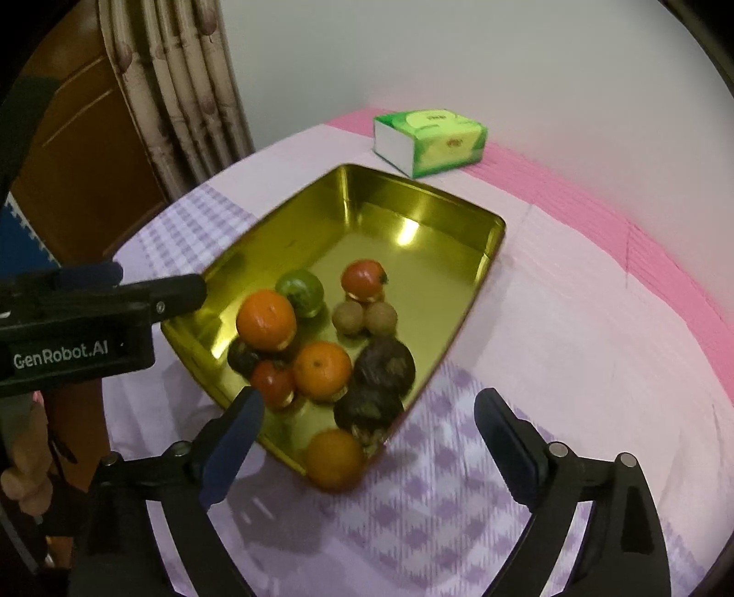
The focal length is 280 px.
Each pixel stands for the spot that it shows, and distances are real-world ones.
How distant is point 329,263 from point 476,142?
0.921ft

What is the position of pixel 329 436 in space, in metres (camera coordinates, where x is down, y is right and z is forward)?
(0.067, -0.022, 0.143)

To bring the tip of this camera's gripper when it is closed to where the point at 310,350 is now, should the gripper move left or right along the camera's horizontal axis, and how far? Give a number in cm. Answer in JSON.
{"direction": "left", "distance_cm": 3.8}

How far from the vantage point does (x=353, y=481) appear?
0.117 m

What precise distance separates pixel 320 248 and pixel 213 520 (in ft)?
0.820

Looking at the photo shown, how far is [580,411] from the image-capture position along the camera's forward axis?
0.167 m

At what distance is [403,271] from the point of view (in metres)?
0.243

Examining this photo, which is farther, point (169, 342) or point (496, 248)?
point (496, 248)

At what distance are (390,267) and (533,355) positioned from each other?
0.472 ft

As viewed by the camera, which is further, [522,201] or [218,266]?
[522,201]

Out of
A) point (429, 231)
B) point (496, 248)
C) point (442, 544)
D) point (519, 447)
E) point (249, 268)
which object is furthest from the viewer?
point (429, 231)

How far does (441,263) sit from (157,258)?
0.331 m

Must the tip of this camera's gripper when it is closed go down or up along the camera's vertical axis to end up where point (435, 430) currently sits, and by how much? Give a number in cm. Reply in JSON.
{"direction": "down", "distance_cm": 4.1}

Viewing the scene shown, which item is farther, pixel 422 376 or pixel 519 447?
pixel 422 376

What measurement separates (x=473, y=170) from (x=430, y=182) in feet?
0.277

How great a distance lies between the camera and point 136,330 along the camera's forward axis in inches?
2.50

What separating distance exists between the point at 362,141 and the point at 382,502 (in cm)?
47.1

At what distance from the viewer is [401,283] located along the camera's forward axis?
23.6cm

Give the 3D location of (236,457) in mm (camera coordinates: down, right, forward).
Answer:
(49, -45, 79)

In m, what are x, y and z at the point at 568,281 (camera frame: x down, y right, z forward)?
(-0.031, 0.204, 0.235)

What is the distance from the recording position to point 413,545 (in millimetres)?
129

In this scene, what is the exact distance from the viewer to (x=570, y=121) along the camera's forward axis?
0.901 feet

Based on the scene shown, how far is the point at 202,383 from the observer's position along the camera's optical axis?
14.3 cm

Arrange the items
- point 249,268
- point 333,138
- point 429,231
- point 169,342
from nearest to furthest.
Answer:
1. point 169,342
2. point 249,268
3. point 429,231
4. point 333,138

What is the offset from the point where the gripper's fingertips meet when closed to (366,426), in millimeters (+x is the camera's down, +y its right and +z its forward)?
(26, -2, 17)

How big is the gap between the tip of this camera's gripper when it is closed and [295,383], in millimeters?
66

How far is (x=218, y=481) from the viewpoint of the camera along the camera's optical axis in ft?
0.212
